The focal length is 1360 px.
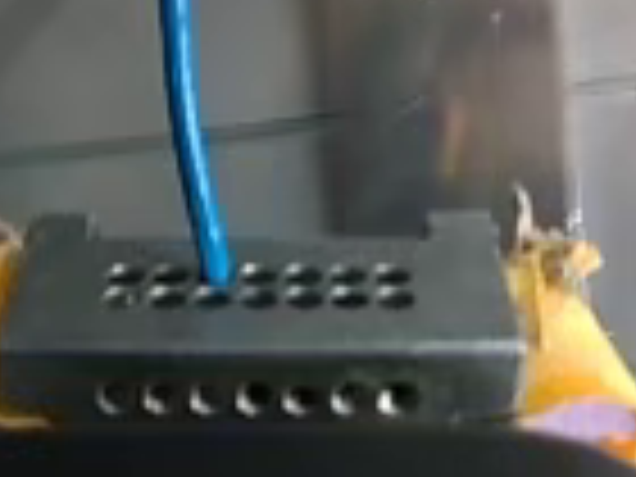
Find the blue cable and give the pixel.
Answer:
(183, 38)

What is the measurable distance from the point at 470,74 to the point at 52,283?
0.638 ft

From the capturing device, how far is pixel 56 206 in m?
0.319

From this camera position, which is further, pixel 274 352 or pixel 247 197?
pixel 247 197

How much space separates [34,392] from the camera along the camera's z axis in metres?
0.118

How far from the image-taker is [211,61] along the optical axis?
312mm

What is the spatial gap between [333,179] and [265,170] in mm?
16

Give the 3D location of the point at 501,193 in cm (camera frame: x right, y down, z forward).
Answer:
(4.1, -1.0, 31.0)

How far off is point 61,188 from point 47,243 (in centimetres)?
19.0

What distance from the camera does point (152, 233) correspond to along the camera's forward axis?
0.320 metres

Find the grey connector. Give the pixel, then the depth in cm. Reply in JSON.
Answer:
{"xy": [256, 347], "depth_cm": 11.7}

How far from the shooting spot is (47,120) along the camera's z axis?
316 mm

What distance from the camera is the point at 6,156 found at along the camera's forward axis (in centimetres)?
31.8

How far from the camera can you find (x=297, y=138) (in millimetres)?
314

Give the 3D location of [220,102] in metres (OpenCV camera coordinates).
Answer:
(-0.022, -0.031, 0.314)

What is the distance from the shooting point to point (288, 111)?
1.027 ft

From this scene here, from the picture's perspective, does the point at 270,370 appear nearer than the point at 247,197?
Yes

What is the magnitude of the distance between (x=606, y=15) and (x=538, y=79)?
2.0 centimetres
